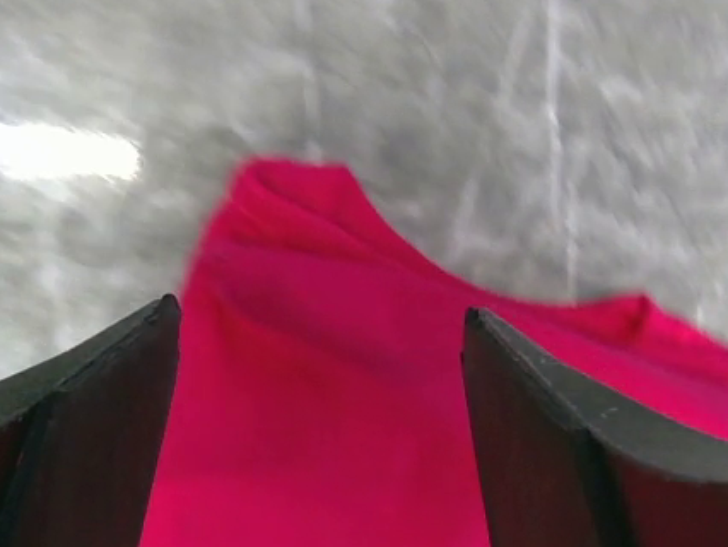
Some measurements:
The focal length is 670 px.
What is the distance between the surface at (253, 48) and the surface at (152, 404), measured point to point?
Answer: About 144 mm
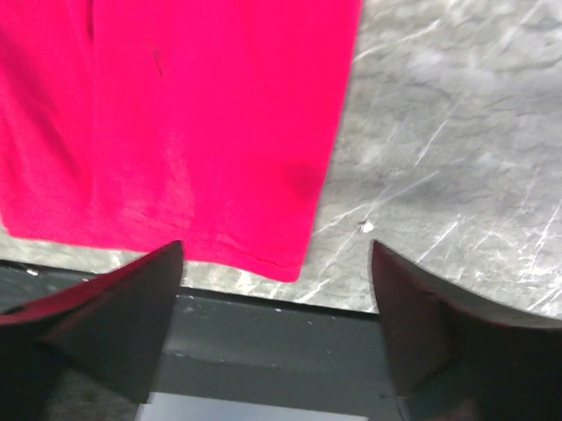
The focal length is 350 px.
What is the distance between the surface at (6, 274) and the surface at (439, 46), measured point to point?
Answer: About 324 mm
